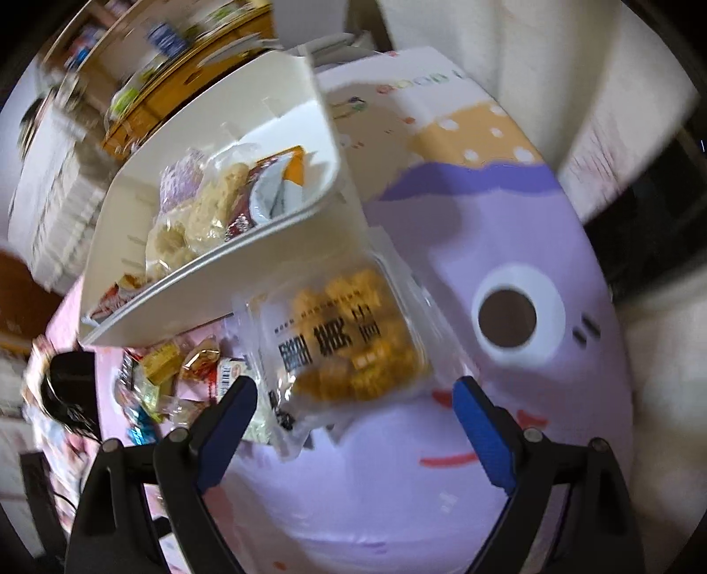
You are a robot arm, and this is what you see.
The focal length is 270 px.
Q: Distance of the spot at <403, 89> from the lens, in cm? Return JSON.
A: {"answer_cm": 22.3}
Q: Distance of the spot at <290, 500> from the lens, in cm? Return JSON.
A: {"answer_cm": 16.3}
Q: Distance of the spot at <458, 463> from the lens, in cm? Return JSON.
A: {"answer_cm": 13.9}
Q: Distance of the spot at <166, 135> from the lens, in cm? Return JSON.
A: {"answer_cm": 22.5}
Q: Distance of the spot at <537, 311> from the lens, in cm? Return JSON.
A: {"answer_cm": 14.5}
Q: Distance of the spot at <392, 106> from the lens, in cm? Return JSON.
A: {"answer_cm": 21.9}
